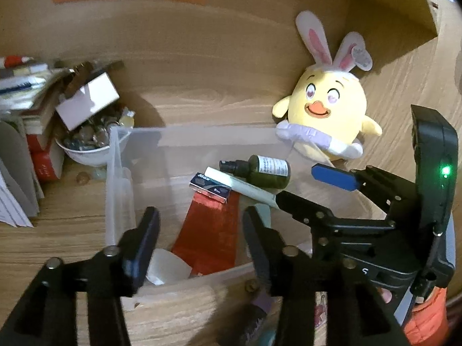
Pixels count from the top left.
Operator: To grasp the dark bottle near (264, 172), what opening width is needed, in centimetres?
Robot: 3.7 centimetres
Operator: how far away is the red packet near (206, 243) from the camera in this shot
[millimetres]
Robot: 174 millimetres
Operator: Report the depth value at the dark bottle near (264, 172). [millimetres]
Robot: 250 millimetres
